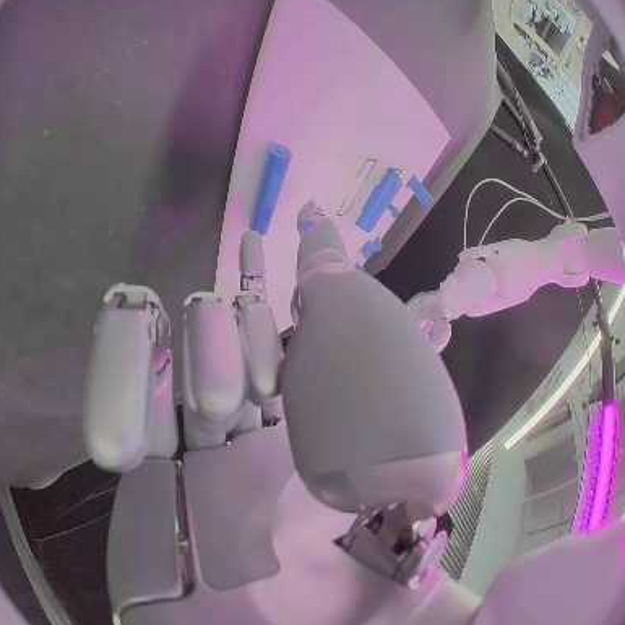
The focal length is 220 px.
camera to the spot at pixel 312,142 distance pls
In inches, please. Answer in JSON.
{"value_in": 5.0}
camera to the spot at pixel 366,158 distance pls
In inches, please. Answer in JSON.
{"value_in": 7.1}
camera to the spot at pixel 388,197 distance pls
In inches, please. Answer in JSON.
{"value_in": 8.1}
